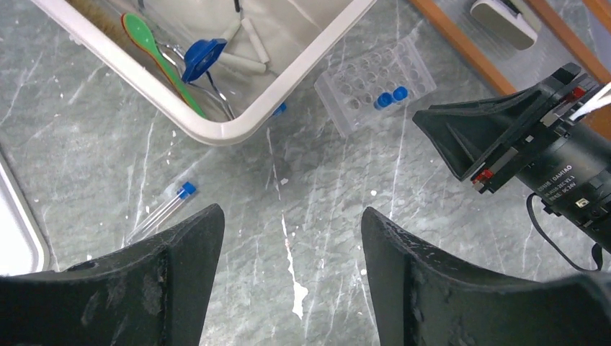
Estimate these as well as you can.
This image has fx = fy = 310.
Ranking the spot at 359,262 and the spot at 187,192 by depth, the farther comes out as the spot at 359,262.
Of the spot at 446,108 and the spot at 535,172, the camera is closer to the spot at 535,172.
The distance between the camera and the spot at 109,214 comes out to 30.3 cm.
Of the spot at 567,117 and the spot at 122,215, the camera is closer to the spot at 567,117.
